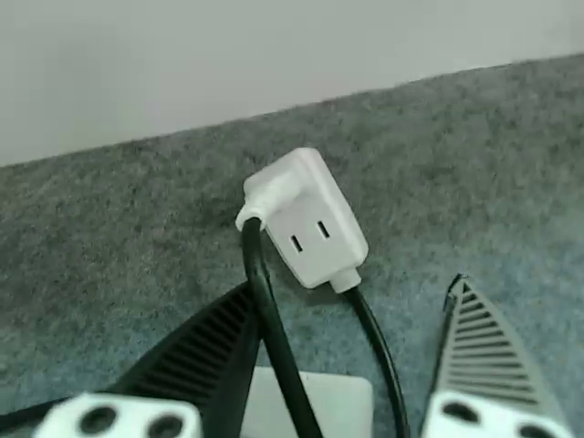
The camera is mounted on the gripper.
Measured from the camera, the point at (24, 221) is twenty centimetres away.
In terms of distance to the camera, between the socket near (306, 224) and the point at (357, 196) the larger belongs to the point at (357, 196).
Measured from the camera, the closer of the point at (448, 341) and the point at (524, 131) is the point at (448, 341).
From the viewpoint of this photo, the point at (357, 96) is twenty-three centimetres away.
The point at (90, 222) appears at a camera distance of twenty centimetres.
distance from the point at (481, 53) to the socket near (306, 224) is roughly fifteen centimetres
